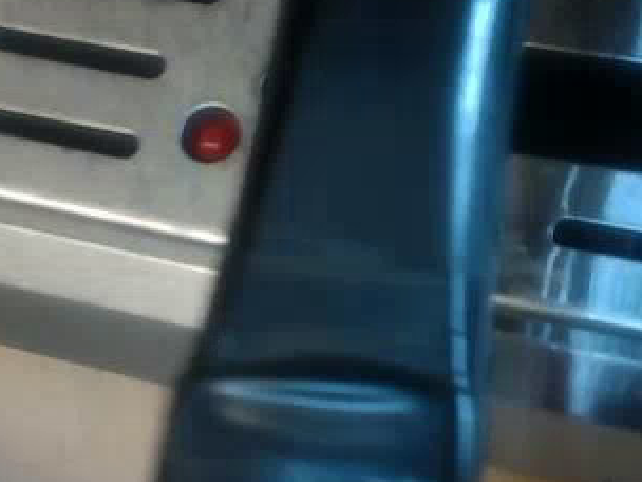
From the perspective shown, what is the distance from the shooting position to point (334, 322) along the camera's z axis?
0.11 m

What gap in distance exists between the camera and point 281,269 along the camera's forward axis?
113 millimetres

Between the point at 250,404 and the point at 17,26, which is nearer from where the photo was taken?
the point at 250,404

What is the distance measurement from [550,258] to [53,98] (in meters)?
0.10

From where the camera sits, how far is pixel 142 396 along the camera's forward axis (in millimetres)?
274

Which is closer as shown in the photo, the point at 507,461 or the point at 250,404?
the point at 250,404

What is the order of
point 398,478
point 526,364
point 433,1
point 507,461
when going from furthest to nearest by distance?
point 507,461 → point 526,364 → point 433,1 → point 398,478

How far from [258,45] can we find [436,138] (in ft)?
0.41

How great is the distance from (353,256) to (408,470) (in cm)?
2.0

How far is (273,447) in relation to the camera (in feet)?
0.34

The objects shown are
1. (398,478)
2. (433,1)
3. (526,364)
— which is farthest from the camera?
(526,364)

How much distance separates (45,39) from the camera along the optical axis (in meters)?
0.24

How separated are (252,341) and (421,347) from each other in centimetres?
1.4

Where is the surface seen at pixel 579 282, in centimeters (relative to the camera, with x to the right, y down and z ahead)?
(4.1, 0.7, 20.9)

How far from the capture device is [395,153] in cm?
11.6

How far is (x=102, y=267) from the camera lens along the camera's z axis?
0.23m

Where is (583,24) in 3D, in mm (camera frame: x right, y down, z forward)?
(45, -37, 227)

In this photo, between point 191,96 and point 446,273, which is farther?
point 191,96

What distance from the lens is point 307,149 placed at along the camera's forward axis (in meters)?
0.12

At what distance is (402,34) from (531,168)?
3.98 inches

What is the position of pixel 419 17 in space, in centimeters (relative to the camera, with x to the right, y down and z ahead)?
(0.9, -2.0, 12.1)

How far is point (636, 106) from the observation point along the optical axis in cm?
22.1

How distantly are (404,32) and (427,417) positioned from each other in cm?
3.7
